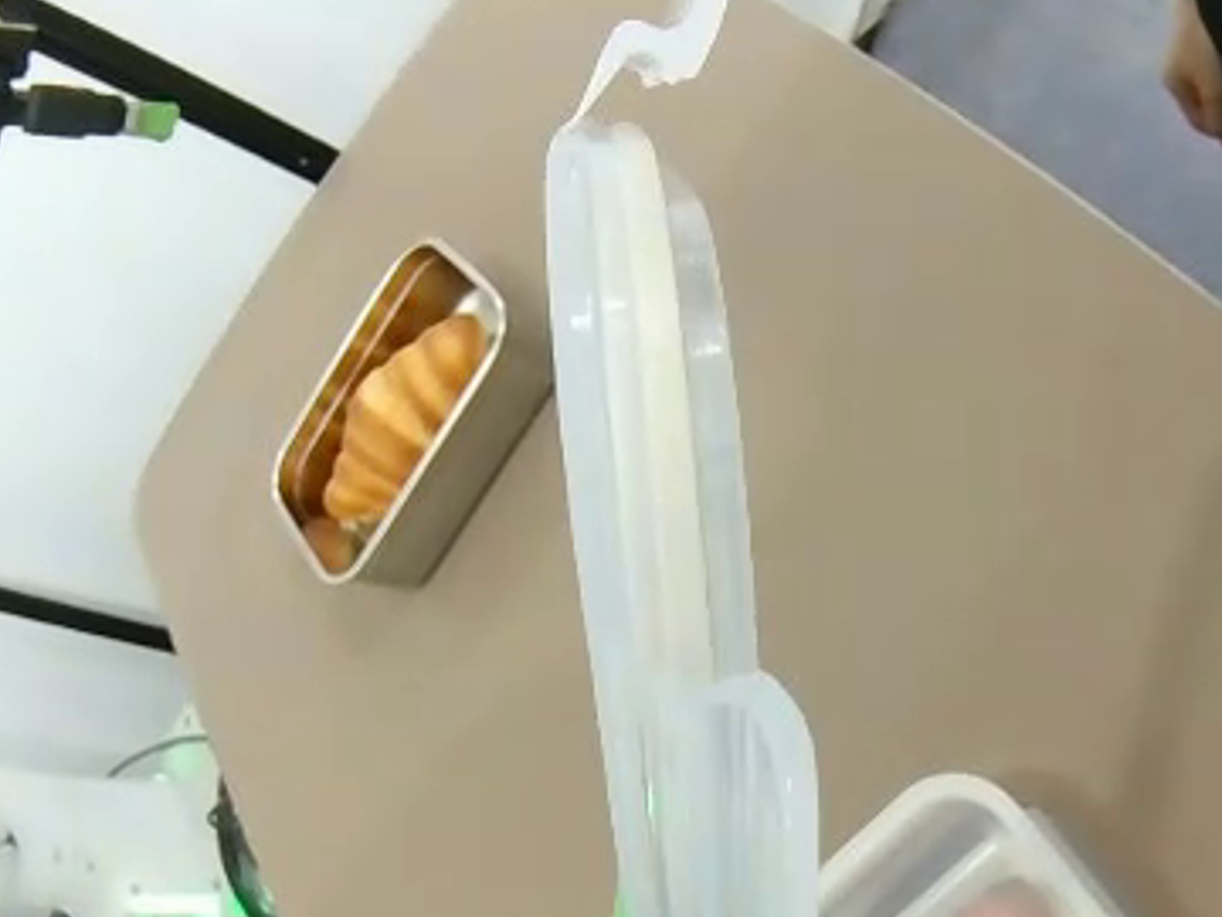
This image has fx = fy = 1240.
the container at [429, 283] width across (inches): 7.6
